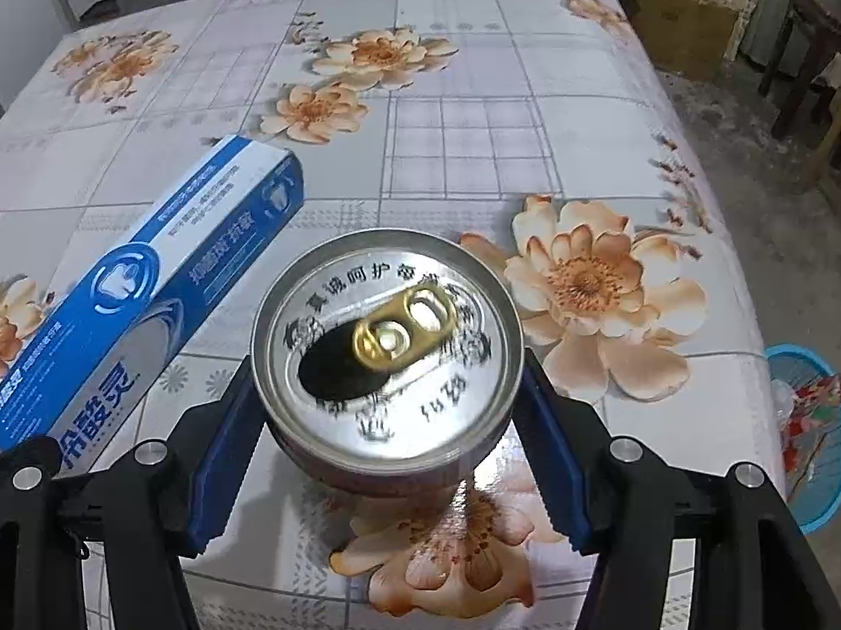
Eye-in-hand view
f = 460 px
In this image, is the can at (420, 307) narrower than 3.5 centimetres?
(A) No
(B) Yes
A

What distance separates the toothpaste box at (139, 303) from the camera?
(A) 17 centimetres
(B) 36 centimetres
(C) 25 centimetres
(D) 12 centimetres
A

Find the depth of the can at (420, 307).
(A) 112 centimetres
(B) 23 centimetres
(C) 11 centimetres
(D) 51 centimetres
C

